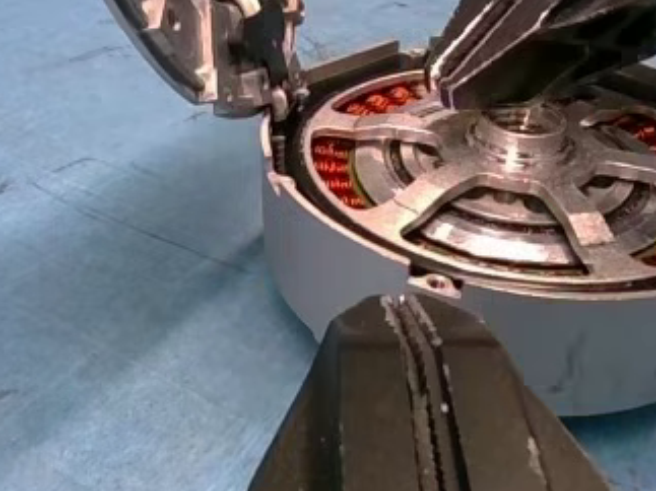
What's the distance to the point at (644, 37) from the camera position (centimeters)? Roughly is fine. 14 centimeters.
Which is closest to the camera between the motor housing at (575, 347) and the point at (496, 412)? The point at (496, 412).
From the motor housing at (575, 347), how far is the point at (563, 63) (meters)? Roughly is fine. 0.05 meters.
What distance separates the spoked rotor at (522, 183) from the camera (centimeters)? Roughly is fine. 13 centimeters.
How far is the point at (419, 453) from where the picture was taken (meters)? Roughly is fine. 0.07 meters.
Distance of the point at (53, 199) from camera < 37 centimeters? Yes.
